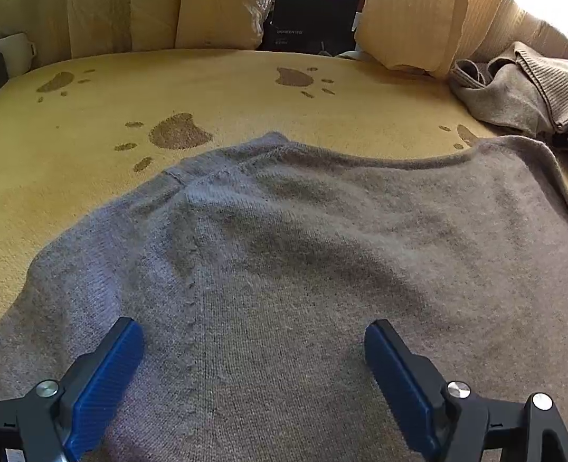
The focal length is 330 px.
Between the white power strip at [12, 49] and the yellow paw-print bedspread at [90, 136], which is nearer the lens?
The yellow paw-print bedspread is the nearer one.

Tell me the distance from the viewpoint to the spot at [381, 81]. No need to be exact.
Maybe 29 cm.

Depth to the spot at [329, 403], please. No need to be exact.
About 10 cm from the camera.

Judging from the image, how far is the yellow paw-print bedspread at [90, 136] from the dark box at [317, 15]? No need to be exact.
Roughly 26 cm in a straight line.

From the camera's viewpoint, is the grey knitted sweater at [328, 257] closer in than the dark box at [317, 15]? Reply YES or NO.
YES

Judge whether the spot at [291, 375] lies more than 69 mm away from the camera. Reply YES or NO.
YES

